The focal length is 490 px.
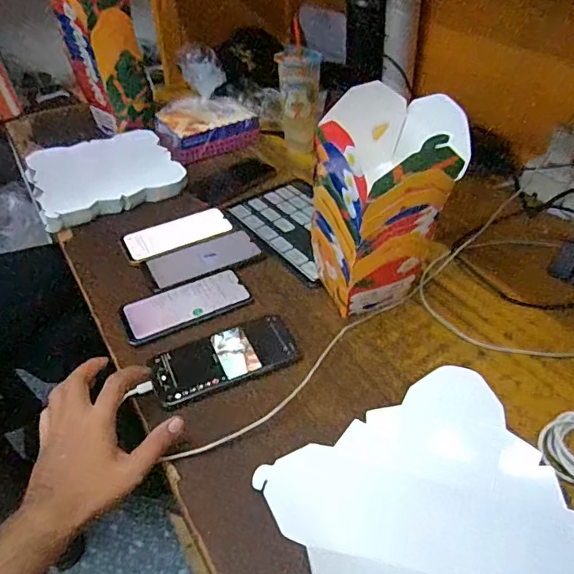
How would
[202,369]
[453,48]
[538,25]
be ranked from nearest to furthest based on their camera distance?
[202,369]
[538,25]
[453,48]

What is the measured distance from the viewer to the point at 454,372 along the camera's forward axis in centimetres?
49.7

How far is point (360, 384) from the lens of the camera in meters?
0.55

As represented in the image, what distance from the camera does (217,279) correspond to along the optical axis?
0.68 metres

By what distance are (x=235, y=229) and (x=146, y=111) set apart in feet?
1.36

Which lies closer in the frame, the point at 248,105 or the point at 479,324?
the point at 479,324

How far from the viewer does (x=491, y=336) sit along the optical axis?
602 mm

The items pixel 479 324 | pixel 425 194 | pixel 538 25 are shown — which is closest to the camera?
pixel 425 194

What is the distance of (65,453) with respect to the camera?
0.46m

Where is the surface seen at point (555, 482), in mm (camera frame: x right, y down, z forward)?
(244, 178, 448)

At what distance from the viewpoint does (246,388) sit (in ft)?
1.80

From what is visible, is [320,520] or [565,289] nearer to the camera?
[320,520]

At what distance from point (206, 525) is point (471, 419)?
0.890 ft

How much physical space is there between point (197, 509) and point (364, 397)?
207 mm

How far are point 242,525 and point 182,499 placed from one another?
0.06 meters

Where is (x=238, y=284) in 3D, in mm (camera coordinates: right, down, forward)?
(-67, -3, 669)

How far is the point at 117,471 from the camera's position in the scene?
0.45m

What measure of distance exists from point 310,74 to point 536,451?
695mm

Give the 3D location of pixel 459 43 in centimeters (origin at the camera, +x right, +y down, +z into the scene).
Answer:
(31.5, -44.4, 91.2)

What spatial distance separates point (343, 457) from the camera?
0.48 metres

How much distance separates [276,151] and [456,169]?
1.843 feet

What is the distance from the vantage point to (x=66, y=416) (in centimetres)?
47.8

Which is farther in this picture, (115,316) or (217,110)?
(217,110)
